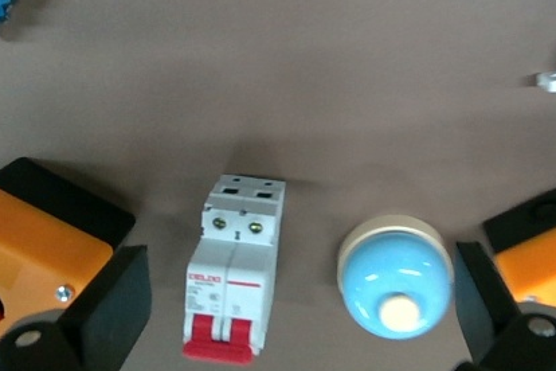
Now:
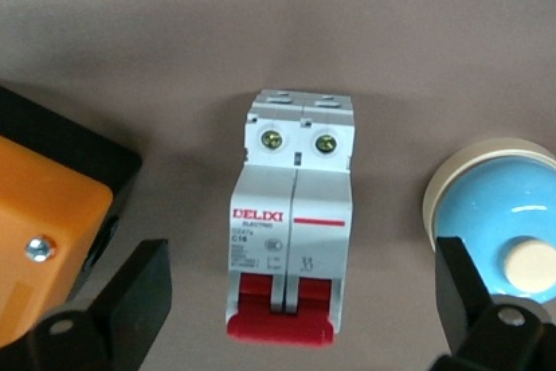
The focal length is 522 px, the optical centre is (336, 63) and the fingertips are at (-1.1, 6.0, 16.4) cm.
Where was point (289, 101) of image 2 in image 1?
[236, 190]
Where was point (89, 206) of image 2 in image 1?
[96, 261]
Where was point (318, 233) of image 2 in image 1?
[243, 291]
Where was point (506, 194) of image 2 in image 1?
[388, 259]
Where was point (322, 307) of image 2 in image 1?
[245, 338]
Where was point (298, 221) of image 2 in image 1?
[230, 283]
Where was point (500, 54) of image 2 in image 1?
[394, 156]
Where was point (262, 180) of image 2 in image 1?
[211, 250]
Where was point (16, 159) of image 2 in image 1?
[48, 226]
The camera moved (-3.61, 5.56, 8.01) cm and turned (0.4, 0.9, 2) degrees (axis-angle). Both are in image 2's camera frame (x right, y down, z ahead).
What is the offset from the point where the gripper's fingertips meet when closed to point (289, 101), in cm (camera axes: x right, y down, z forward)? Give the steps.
Same point in image 1: (236, 190)
Lens distortion: small
Without the rotation = (236, 190) rotated by (-0.4, -0.9, -2) degrees = (232, 198)
Shift in y = 198 − 101 = 97 px
Pixels from centre = 198 − 63 = 135 px
Depth = (focal length × move down − pixels from centre × move ahead) ÷ shift = (522 × 5.56 − 135 × 8.01) ÷ 97 = (2902.32 − 1081.35) ÷ 97 = 1820.97 ÷ 97 = 18.8 cm
Right of the camera = (x − centre x) × depth ÷ focal length = (289 − 336) × 18.8 ÷ 522 = -1.7 cm
Down from the camera = (y − centre y) × depth ÷ focal length = (101 − 63) × 18.8 ÷ 522 = 1.4 cm
Offset = (right, down, depth) − fingertips = (-1.7, 1.4, 18.8) − (-1.1, 6.0, 16.4) = (-0.6, -4.6, 2.4) cm
Would the fingertips close on that exact spot? no
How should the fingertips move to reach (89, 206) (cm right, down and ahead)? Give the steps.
Same point in image 1: (96, 261)
Lens distortion: small
Without the rotation = (96, 261) rotated by (-0.4, -0.9, -2) degrees = (93, 275)
Shift in y = 275 − 206 = 69 px
Pixels from centre = 275 − 63 = 212 px
Depth = (focal length × move down − pixels from centre × move ahead) ÷ shift = (522 × 5.56 − 212 × 8.01) ÷ 69 = (2902.32 − 1698.12) ÷ 69 = 1204.2 ÷ 69 = 17.5 cm
Right of the camera = (x − centre x) × depth ÷ focal length = (89 − 336) × 17.5 ÷ 522 = -8.3 cm
Down from the camera = (y − centre y) × depth ÷ focal length = (206 − 63) × 17.5 ÷ 522 = 4.8 cm
Offset = (right, down, depth) − fingertips = (-8.3, 4.8, 17.5) − (-1.1, 6.0, 16.4) = (-7.2, -1.2, 1.1) cm
Would the fingertips close on that exact spot? no
